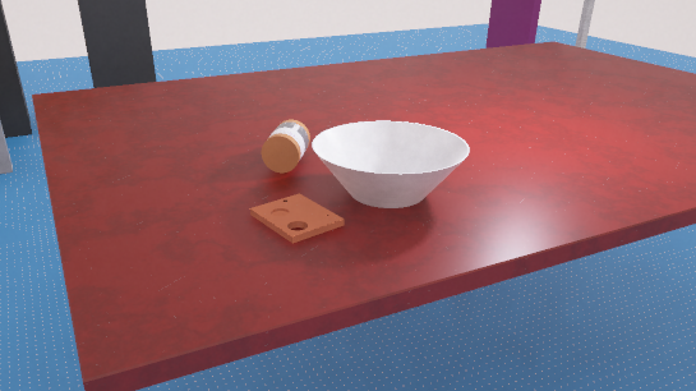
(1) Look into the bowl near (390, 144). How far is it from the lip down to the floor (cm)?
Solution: 7.3
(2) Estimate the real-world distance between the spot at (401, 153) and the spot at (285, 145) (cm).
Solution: 18.7
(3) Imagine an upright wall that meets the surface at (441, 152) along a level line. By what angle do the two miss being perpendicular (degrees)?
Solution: 53
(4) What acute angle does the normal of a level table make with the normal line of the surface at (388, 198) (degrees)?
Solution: 52
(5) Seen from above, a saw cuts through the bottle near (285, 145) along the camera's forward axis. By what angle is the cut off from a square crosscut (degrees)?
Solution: 82
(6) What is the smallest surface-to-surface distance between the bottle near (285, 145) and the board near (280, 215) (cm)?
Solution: 9.9
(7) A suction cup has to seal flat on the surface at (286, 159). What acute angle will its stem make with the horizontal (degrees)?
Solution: 0
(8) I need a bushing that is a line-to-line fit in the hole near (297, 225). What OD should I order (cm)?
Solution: 2.8
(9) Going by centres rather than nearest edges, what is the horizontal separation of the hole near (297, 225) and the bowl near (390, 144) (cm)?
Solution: 18.6
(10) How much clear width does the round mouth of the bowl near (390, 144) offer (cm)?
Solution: 22.5
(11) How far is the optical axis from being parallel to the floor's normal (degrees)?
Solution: 66
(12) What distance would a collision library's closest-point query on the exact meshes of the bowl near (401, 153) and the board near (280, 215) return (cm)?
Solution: 4.6
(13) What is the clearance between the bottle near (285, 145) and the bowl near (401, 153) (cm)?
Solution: 5.3
